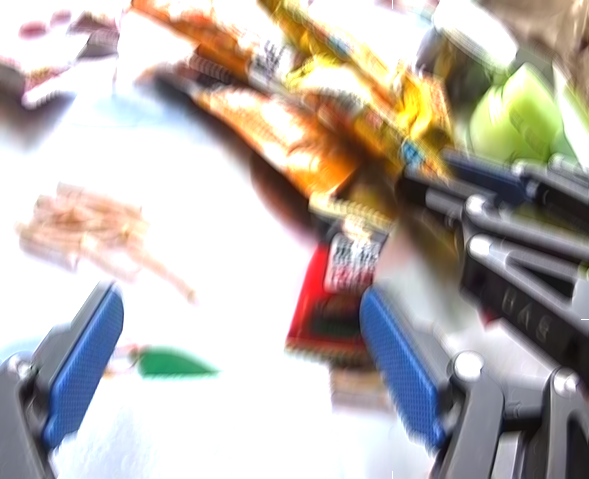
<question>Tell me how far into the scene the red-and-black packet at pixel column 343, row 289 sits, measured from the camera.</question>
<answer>roughly 14.5 centimetres</answer>
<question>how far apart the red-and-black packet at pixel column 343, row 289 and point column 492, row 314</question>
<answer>roughly 5.8 centimetres</answer>
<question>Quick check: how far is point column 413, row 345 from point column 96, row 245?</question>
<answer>roughly 12.1 centimetres</answer>
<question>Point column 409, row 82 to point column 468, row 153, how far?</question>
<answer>roughly 6.2 centimetres</answer>
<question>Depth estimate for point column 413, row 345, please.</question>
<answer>roughly 8.9 centimetres</answer>
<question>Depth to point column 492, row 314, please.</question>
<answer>roughly 11.0 centimetres</answer>
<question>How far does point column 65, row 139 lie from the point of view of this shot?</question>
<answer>roughly 15.0 centimetres</answer>
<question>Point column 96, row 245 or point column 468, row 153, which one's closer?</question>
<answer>point column 96, row 245</answer>
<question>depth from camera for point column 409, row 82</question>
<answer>roughly 22.7 centimetres</answer>
